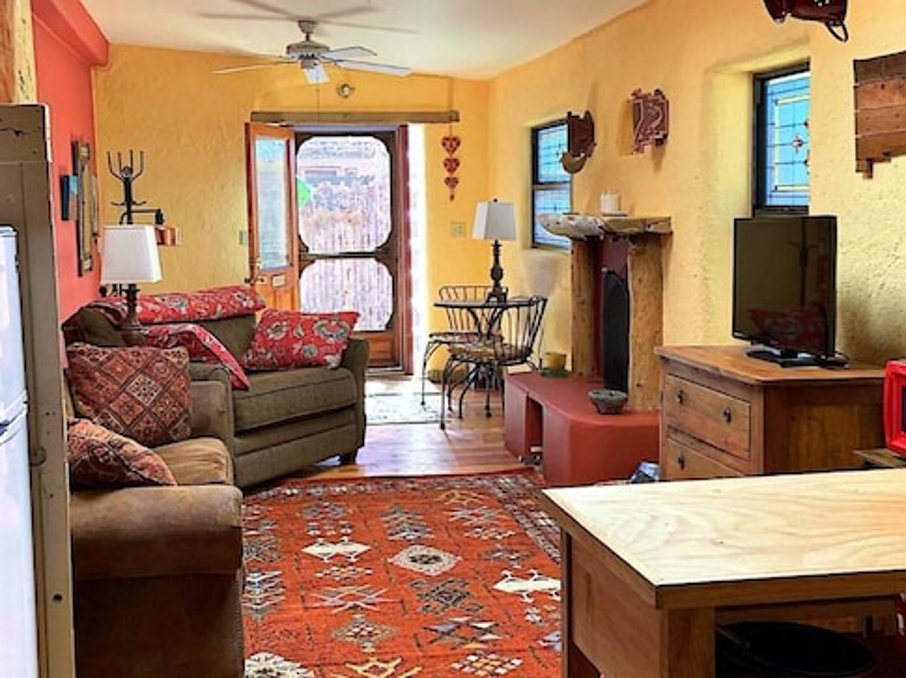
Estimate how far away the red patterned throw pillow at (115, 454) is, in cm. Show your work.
Edges: (69, 481), (176, 481)
Physical size ≈ 30.6 cm
Size in pixels = 176 − 69 = 107 px
Focal length ≈ 1070 px
Distance from the camera = focal length × physical size / size in pixels = 1070 × 30.6 / 107 = 306.0 cm
